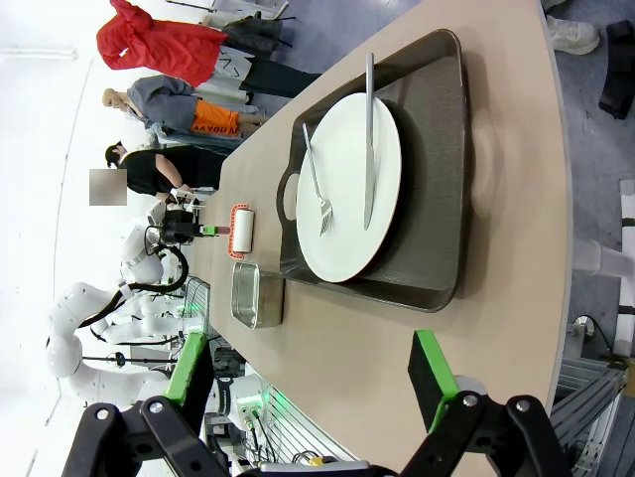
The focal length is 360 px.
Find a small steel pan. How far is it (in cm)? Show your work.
Pixel: (256, 294)
Edges: (255, 328), (259, 266)
Size in the image = sqrt((259 - 255)^2 + (328 - 266)^2) = 62 px
Real size: about 11.4 cm
Depth = focal length * real size / size in the image = 360 * 11.4 / 62 = 66.2 cm
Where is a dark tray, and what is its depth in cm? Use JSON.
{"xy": [437, 170], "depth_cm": 35.5}
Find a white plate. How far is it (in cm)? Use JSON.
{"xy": [350, 188], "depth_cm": 47.8}
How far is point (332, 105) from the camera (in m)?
0.53
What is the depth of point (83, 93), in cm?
394.3
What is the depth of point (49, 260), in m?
3.77
